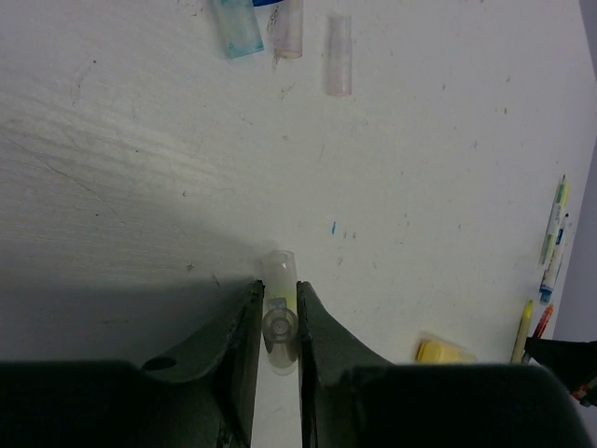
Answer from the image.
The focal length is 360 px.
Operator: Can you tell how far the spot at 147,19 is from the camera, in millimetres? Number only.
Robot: 107
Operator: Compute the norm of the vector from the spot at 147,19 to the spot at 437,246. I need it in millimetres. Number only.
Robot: 233
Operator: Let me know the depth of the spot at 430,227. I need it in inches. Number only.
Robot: 10.1
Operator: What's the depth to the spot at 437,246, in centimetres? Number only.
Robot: 27.1
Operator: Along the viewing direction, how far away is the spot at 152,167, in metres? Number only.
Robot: 0.115
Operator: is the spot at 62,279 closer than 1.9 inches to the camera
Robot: no
